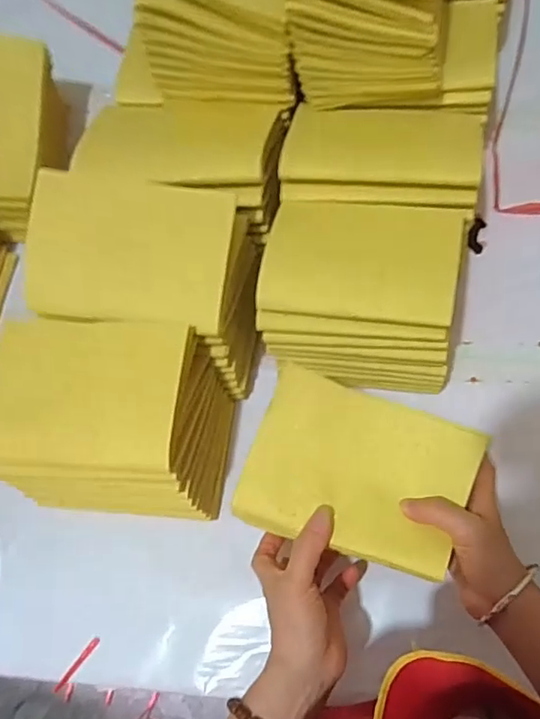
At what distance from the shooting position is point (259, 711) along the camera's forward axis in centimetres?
33.3

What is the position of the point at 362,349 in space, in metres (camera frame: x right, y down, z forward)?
(0.079, -0.005, 0.480)

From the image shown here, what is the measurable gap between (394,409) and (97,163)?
34.1 cm

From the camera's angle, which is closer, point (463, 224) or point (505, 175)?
point (463, 224)

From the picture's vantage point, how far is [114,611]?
720mm

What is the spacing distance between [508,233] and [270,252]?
0.249 meters

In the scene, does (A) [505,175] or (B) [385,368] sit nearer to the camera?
(B) [385,368]

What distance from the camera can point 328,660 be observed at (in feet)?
1.142

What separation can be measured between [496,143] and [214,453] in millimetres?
426

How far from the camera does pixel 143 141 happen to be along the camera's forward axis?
0.599 meters

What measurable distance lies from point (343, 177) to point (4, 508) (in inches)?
19.12

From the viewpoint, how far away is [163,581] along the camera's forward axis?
76.5cm

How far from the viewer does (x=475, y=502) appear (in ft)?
1.283

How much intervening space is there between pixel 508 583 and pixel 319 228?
1.061 feet

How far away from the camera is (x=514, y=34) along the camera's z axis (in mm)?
676

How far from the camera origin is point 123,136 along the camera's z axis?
59.6 centimetres

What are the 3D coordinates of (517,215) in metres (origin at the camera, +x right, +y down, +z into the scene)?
(0.250, -0.139, 0.589)

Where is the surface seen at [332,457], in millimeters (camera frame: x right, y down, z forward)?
(46, 72, 407)

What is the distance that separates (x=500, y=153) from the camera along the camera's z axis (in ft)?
2.025

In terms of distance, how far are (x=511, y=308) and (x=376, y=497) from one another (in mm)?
267
